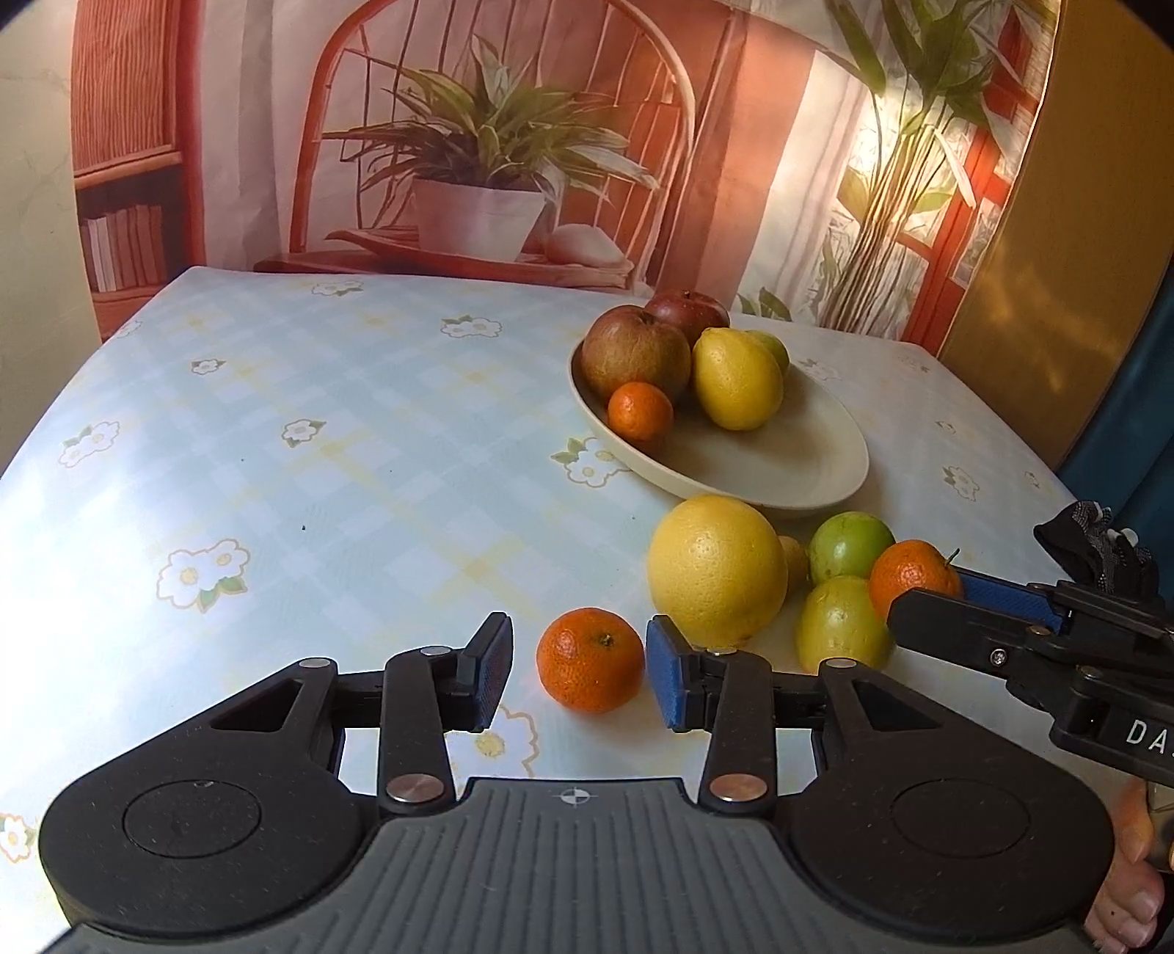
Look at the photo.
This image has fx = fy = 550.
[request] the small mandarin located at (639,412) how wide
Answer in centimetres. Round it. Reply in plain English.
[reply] The breadth of the small mandarin located at (639,412) is about 3 centimetres.
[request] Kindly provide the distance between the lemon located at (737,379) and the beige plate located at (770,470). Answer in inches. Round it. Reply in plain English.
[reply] The real-world distance between the lemon located at (737,379) and the beige plate located at (770,470) is approximately 2 inches.
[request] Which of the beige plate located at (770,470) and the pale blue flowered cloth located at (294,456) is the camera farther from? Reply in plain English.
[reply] Measured from the camera, the farther of the beige plate located at (770,470) and the pale blue flowered cloth located at (294,456) is the beige plate.
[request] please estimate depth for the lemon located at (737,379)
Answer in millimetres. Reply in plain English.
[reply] The estimated depth of the lemon located at (737,379) from the camera is 296 millimetres.
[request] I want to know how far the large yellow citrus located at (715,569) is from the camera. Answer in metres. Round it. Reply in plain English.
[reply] Seen from the camera, the large yellow citrus located at (715,569) lies at a depth of 0.19 metres.
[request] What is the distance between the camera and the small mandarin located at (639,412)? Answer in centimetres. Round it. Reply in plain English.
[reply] Looking through the camera, the small mandarin located at (639,412) is about 27 centimetres away.
